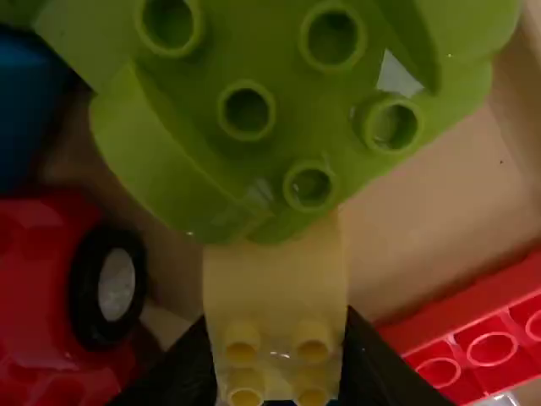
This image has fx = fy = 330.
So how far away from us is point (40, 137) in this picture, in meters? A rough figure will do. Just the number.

0.07

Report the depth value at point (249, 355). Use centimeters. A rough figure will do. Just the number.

7

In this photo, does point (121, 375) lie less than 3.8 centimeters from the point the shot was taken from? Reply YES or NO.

NO.

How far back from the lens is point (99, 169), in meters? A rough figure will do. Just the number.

0.08

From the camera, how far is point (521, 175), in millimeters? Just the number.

81

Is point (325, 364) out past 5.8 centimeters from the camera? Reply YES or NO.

YES.

